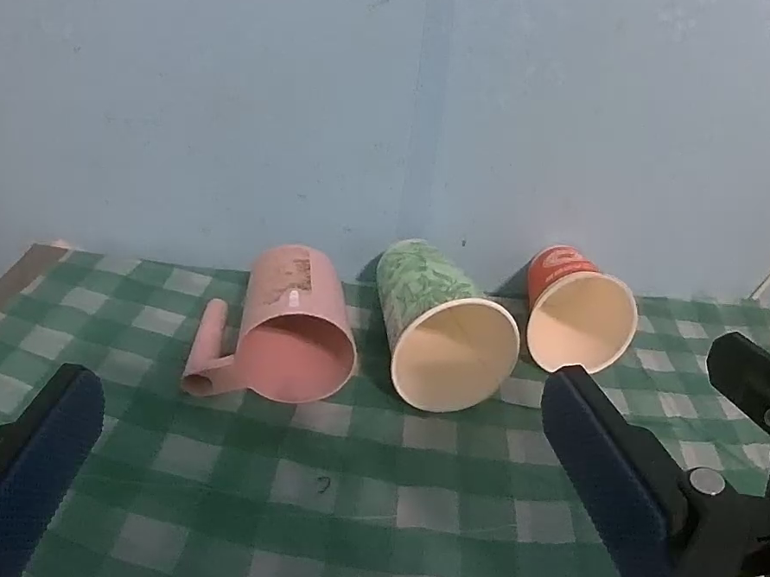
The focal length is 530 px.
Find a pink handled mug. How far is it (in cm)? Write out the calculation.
Pixel: (296, 353)
Endpoints: (266, 397), (280, 246)
Size in the image = √((280 − 266)² + (397 − 246)²) = 152 px
True size ≈ 10.6 cm
Distance from the camera = focal length × true size ÷ size in the image = 530 × 10.6 ÷ 152 = 37.0 cm
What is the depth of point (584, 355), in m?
0.38
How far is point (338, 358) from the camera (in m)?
0.33
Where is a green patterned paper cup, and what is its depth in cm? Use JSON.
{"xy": [455, 341], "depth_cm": 36.4}
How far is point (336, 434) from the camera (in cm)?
30.7
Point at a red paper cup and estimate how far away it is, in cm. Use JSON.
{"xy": [584, 314], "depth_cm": 39.6}
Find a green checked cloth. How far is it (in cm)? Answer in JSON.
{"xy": [349, 572], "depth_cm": 21.8}
